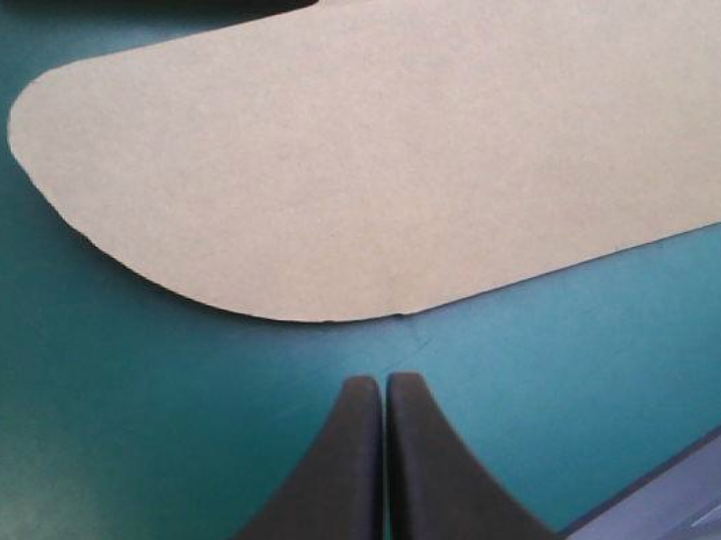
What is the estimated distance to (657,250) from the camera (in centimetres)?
21.0

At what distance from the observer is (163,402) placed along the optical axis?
0.193m

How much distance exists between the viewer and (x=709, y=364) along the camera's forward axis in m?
0.205

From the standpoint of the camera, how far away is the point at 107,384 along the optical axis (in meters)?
0.193

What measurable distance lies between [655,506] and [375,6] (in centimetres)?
37.9

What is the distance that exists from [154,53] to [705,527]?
401 mm

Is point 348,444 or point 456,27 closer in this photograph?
point 348,444

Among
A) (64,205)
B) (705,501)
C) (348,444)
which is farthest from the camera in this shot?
(705,501)

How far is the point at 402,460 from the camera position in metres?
0.089

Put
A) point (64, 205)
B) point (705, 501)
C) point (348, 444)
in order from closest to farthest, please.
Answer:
1. point (348, 444)
2. point (64, 205)
3. point (705, 501)

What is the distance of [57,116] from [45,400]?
0.271ft

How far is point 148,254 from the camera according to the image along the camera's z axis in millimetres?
197

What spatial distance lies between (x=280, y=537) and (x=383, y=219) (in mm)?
142

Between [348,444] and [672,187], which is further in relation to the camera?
[672,187]

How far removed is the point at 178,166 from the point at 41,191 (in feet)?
0.127

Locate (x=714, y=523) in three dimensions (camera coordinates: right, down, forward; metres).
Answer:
(0.207, 0.148, 0.396)

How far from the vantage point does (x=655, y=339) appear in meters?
0.206

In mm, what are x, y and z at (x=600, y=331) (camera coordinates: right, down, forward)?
(73, 19, 205)

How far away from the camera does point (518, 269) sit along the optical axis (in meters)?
0.206

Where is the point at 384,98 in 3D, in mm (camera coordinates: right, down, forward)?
(8, -55, 212)

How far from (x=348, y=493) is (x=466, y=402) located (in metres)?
0.123

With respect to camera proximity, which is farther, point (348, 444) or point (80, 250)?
point (80, 250)

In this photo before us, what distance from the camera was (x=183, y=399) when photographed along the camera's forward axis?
19.4 cm
